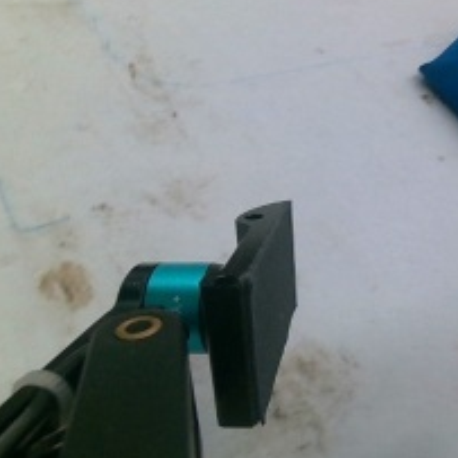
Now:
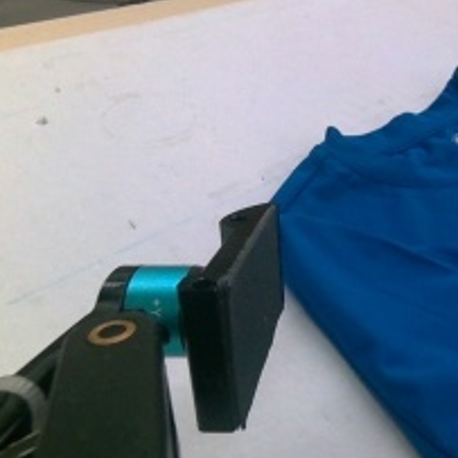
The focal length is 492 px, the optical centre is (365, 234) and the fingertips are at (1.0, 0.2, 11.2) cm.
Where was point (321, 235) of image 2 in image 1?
out of view
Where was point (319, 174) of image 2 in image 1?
out of view
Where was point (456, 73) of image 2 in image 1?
out of view
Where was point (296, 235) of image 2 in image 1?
out of view
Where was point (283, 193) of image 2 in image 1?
[452, 51]
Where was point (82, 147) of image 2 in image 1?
out of view
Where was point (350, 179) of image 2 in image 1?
out of view
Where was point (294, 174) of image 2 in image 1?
out of view
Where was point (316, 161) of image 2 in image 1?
out of view
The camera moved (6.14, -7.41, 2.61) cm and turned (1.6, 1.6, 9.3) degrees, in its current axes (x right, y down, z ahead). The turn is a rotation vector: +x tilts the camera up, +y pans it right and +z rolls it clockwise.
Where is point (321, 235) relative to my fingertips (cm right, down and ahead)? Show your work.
Match in image 1: out of view, so can't triangulate
Estimated depth ≈ 22.0 cm
Right of the camera = (x - centre x) × depth / focal length = (321 - 365) × 22.0 / 492 = -2.0 cm
Down from the camera = (y - centre y) × depth / focal length = (235 - 234) × 22.0 / 492 = 0.0 cm
Offset = (right, down, depth) - fingertips = (-2.0, 0.0, 22.0) - (1.0, 0.2, 11.2) = (-3.0, -0.2, 10.8) cm
Between the fingers? no
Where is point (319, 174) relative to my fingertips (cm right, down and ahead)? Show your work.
Match in image 1: out of view, so can't triangulate
Estimated depth ≈ 24.3 cm
Right of the camera = (x - centre x) × depth / focal length = (319 - 365) × 24.3 / 492 = -2.3 cm
Down from the camera = (y - centre y) × depth / focal length = (174 - 234) × 24.3 / 492 = -3.0 cm
Offset = (right, down, depth) - fingertips = (-2.3, -3.0, 24.3) - (1.0, 0.2, 11.2) = (-3.3, -3.2, 13.1) cm
Between the fingers? no
